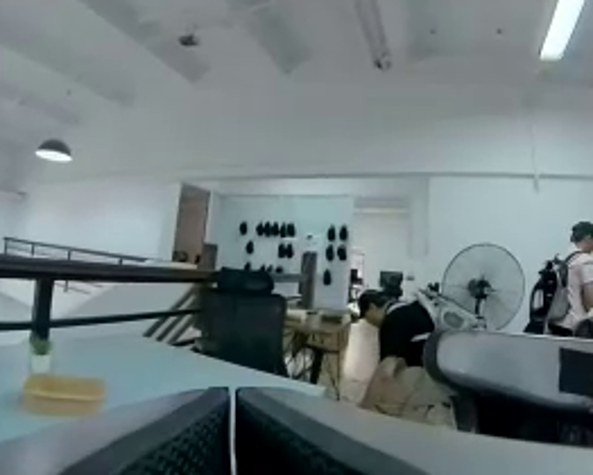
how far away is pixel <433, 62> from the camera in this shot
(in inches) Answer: 140 in
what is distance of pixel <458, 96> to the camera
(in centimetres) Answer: 343 cm
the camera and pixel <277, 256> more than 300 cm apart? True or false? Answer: true
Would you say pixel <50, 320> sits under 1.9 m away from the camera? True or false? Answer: true
